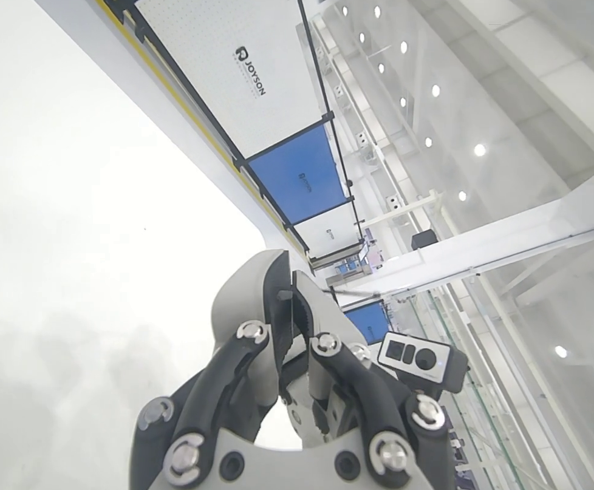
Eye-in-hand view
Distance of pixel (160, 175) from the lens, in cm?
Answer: 40.7
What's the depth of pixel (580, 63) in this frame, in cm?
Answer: 275.4
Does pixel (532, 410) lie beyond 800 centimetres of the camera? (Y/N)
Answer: N.
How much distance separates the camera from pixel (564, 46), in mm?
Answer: 2872
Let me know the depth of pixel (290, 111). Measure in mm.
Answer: 2354
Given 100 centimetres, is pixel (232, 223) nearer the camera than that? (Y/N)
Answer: Y.
